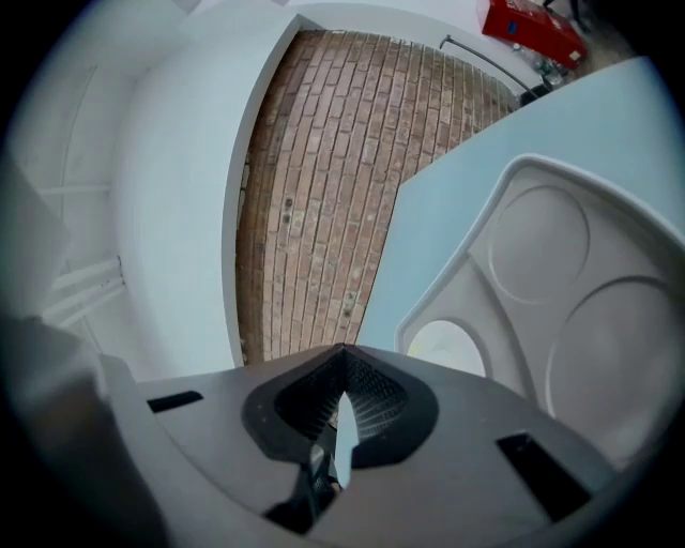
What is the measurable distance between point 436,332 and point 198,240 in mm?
921

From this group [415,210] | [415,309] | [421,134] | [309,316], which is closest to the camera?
[415,309]

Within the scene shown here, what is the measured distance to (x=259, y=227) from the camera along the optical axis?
0.707m

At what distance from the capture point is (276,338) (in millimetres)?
896

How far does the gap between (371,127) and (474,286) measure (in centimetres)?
75.3

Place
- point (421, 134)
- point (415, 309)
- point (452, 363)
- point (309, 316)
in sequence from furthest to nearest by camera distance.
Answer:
point (309, 316) → point (421, 134) → point (415, 309) → point (452, 363)

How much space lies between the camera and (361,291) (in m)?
0.767

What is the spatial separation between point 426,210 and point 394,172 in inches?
15.38

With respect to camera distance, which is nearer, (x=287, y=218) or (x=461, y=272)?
(x=461, y=272)

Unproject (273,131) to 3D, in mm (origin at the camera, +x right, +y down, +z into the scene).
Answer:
(-328, -648, 572)

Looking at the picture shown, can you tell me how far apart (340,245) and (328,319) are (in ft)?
1.283

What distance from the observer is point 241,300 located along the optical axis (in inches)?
32.82

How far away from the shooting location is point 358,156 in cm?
59.7

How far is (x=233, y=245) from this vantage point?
2.221 feet

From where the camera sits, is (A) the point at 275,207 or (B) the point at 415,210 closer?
(B) the point at 415,210

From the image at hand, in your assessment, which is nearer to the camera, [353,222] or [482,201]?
[482,201]

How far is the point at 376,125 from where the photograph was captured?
0.550 m

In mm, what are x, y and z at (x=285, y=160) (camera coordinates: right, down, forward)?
(-264, -496, 614)

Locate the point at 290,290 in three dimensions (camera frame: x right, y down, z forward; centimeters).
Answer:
(-27.3, 9.7, 79.2)

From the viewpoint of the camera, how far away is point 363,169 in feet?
2.007

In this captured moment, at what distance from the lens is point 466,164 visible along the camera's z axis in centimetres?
19.5

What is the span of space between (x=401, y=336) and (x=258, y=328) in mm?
898

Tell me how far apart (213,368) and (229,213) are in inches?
42.90
